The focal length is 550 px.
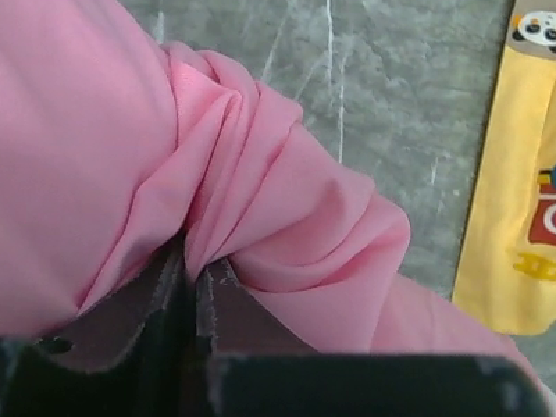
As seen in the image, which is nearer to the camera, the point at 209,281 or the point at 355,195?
the point at 209,281

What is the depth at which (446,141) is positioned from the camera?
344mm

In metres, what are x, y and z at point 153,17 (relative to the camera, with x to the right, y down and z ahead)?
(-0.064, -0.099, 0.271)

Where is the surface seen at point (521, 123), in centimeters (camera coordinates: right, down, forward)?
(14.4, -5.1, 33.9)

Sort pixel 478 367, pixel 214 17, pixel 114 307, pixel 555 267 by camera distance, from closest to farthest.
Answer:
pixel 478 367 < pixel 114 307 < pixel 214 17 < pixel 555 267

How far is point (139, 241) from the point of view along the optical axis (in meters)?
0.132

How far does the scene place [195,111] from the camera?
0.149m

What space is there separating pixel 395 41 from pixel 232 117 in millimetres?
213

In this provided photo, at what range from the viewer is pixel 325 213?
0.142 m

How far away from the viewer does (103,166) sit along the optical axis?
139mm

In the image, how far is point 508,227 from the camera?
1.113ft

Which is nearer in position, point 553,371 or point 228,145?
point 228,145

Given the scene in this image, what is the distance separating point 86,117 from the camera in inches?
5.52

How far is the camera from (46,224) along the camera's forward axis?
13.5 centimetres

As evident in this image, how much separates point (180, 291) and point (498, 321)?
0.290 meters

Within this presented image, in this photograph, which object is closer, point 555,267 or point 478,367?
point 478,367

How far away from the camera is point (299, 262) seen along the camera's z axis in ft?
0.458

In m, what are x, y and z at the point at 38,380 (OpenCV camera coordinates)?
(-0.016, 0.011, 0.034)

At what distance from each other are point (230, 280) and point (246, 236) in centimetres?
2.3

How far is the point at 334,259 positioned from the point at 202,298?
0.157 ft

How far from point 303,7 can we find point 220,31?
0.170 ft

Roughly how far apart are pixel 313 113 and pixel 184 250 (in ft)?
0.638

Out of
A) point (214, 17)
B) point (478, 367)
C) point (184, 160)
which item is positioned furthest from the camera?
point (214, 17)
